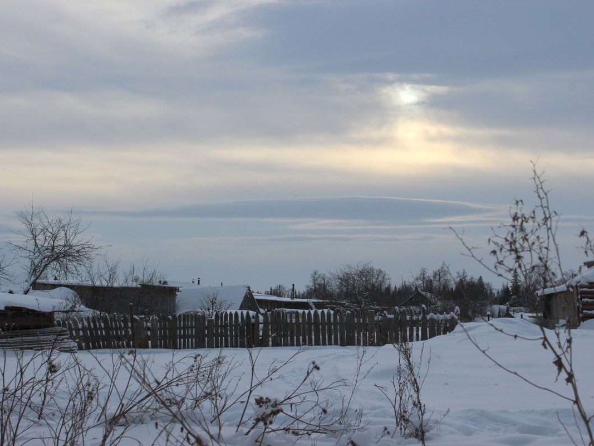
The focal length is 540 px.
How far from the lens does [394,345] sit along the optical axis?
5.17 metres

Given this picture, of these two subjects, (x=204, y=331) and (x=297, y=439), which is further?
(x=204, y=331)

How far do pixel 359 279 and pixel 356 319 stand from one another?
38.5 m

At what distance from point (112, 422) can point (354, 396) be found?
11.5 feet

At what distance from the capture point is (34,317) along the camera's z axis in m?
14.4

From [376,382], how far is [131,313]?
34.7 ft

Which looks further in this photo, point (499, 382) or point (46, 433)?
point (499, 382)

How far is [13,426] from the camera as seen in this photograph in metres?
5.18

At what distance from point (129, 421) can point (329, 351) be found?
805 centimetres

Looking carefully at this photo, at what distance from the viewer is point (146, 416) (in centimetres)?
528

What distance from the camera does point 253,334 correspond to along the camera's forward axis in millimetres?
15117

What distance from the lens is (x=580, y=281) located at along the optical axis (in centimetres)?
287

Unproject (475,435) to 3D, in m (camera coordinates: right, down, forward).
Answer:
(1.51, 1.81, 4.58)

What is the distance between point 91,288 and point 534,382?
101 feet

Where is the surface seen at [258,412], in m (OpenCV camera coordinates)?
(-0.31, 1.54, 4.41)

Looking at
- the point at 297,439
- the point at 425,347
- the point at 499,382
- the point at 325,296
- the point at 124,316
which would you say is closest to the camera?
the point at 297,439

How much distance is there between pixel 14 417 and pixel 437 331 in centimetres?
1229

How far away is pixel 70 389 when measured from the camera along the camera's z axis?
21.8ft

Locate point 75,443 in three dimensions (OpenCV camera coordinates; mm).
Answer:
(-1530, 1522, 3790)

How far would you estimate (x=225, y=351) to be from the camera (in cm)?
1313

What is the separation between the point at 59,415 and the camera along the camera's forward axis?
5699mm

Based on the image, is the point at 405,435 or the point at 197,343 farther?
the point at 197,343

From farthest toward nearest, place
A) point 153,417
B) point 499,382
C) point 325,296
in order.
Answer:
point 325,296 → point 499,382 → point 153,417
